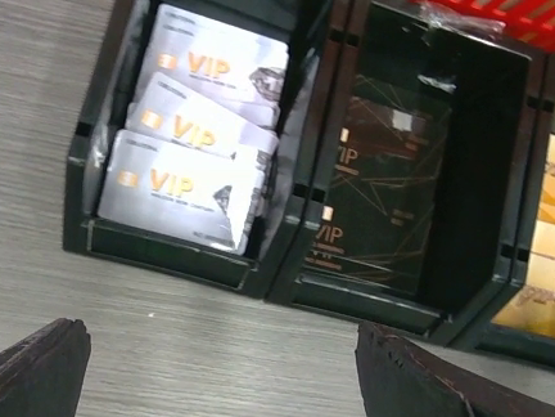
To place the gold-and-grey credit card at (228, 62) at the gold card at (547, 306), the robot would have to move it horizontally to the right in the image.
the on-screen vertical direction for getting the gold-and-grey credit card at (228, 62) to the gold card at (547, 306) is down
